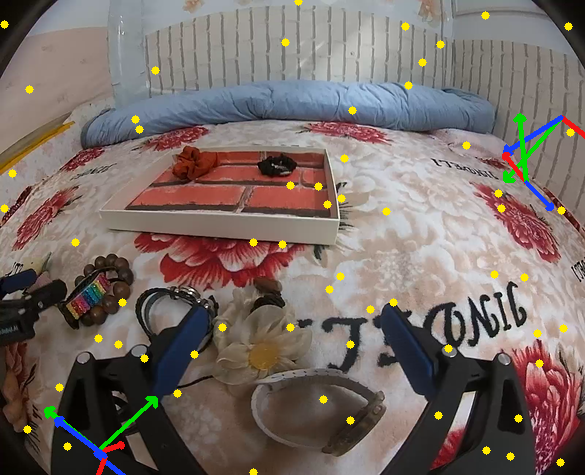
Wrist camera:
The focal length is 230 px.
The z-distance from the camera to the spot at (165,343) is 2.8 inches.
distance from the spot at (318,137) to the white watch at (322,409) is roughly 22.2 inches
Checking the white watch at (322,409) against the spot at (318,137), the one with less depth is the white watch at (322,409).
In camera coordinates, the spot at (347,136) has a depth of 22.9 inches.
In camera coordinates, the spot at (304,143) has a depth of 20.1 inches.
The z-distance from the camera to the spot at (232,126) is 26.6 inches.
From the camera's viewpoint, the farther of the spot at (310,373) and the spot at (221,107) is the spot at (221,107).
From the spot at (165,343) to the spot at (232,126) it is 29.7 inches.
